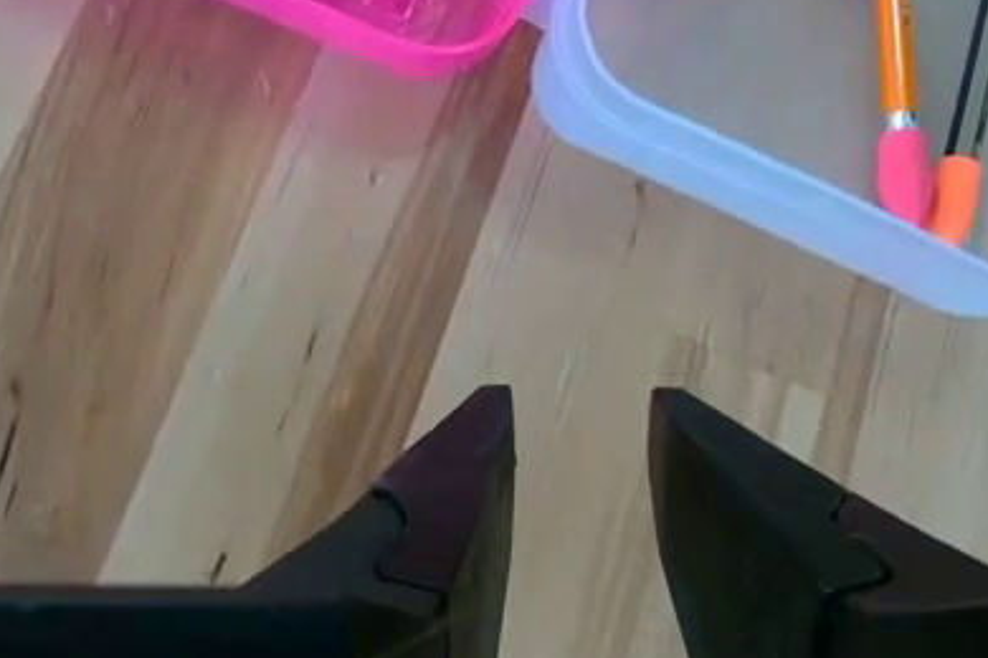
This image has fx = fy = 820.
Distance the end effector must still advance to draw even with the orange pencil seen at (905, 180)?
Options: 203 millimetres | 92 millimetres
Answer:
92 millimetres
Which way should you move, and how far in each direction, so you point directly at the orange pencil seen at (905, 180)?
Options: left 80 millimetres and up 13 millimetres | right 80 millimetres and up 13 millimetres
Answer:
right 80 millimetres and up 13 millimetres
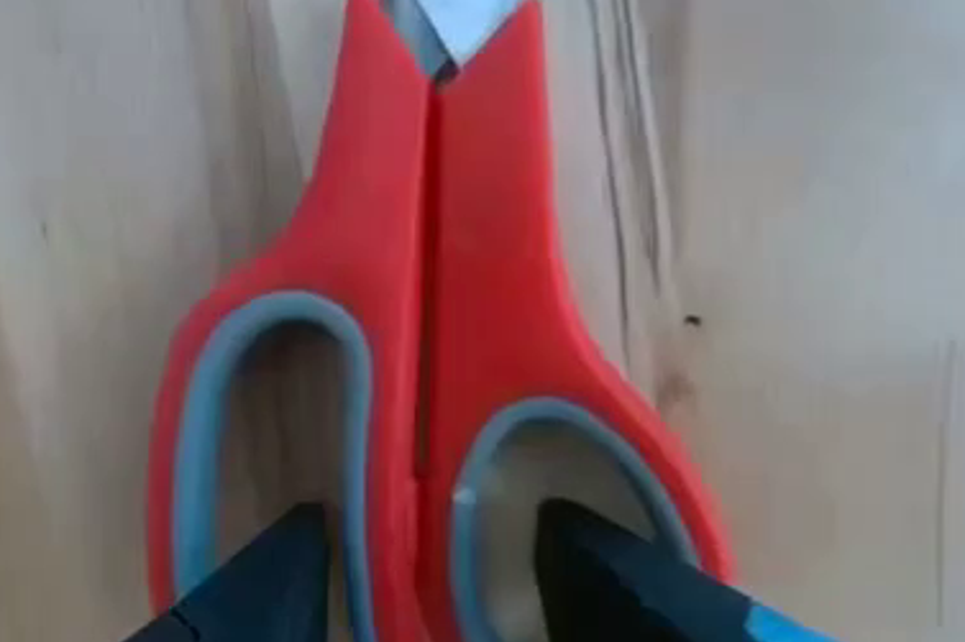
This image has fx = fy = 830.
Which way should you move, and how far in each direction, so you point directly at the scissors seen at (413, 262)?
Options: left 6 millimetres and down 38 millimetres | left 6 millimetres and up 38 millimetres
Answer:
left 6 millimetres and up 38 millimetres
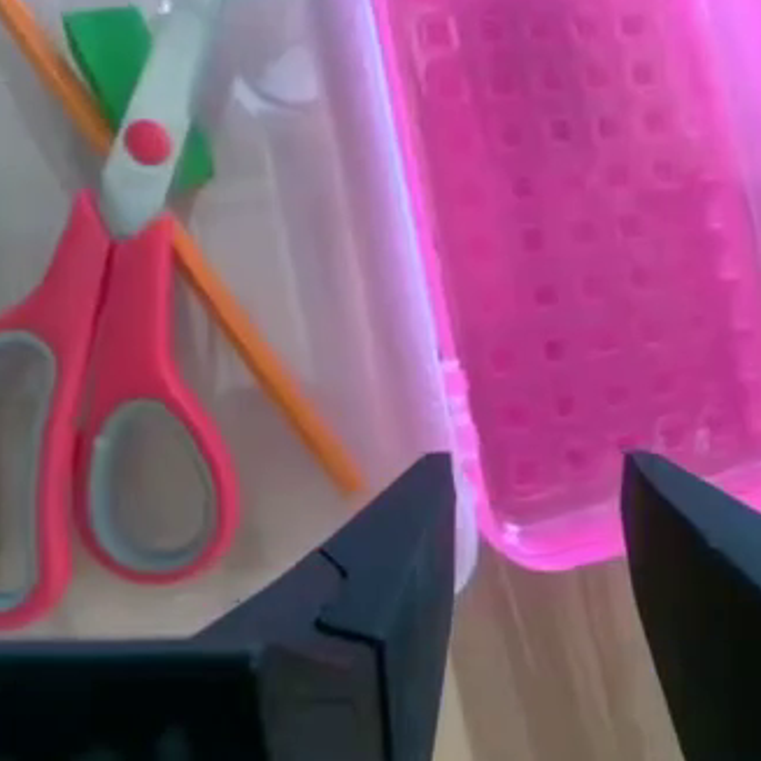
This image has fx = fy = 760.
Which way should you move, and how far in each direction, so you point directly at the green eraser seen at (108, 33)?
Options: right 106 millimetres and down 65 millimetres | left 106 millimetres and down 65 millimetres | right 106 millimetres and up 65 millimetres | left 106 millimetres and up 65 millimetres
Answer:
left 106 millimetres and up 65 millimetres
